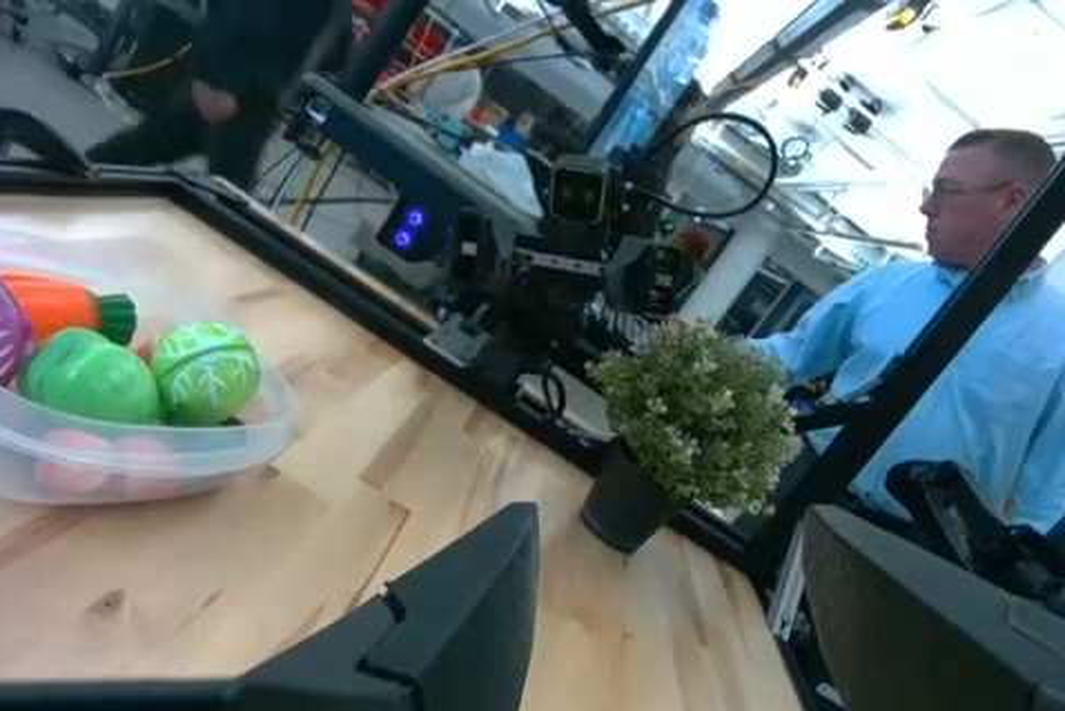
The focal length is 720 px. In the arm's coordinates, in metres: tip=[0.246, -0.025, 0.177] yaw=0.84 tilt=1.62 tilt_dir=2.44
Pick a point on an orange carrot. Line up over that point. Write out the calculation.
Orange carrot: pixel (54, 302)
Going straight down, the gripper lands: below the image
Error right in the image ≈ -0.231 m
Error up in the image ≈ 0.251 m
Image right, in the arm's axes = (cos(yaw), sin(yaw)) = (cos(0.84), sin(0.84)) = (0.667, 0.745)
Image up, in the arm's axes = (-sin(yaw), cos(yaw)) = (-0.745, 0.667)
Move = error right × image right + error up × image up = -0.231 × (0.667, 0.745) + 0.251 × (-0.745, 0.667) = (-0.341, -0.005) m
Target = tip + move = (0.246, -0.025) + (-0.341, -0.005) = (-0.095, -0.030) m
Distance to move = √((-0.341)² + (-0.005)²) = 0.341 m
Lined up already (within 0.02 m)? 0.341 ≥ 0.02, so no
